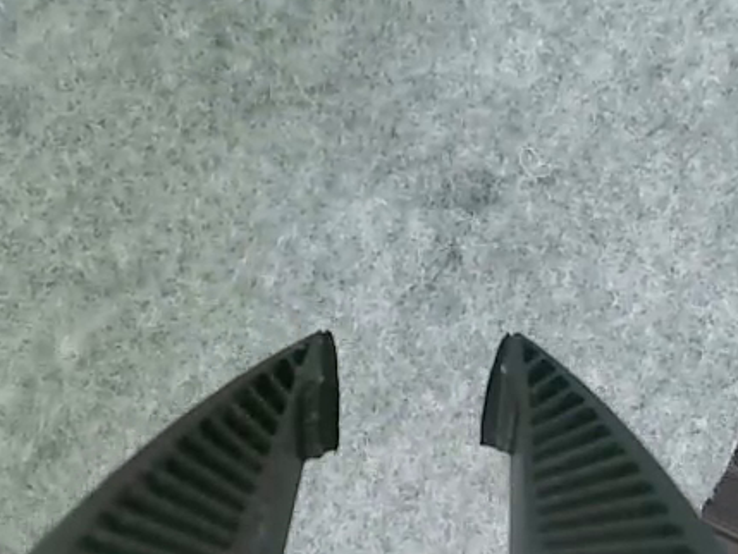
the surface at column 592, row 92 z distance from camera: 207 mm
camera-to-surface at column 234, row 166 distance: 203 mm
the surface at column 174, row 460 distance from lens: 100 mm
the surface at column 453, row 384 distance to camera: 215 mm
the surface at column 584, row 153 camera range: 210 mm
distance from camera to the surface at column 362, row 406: 214 mm
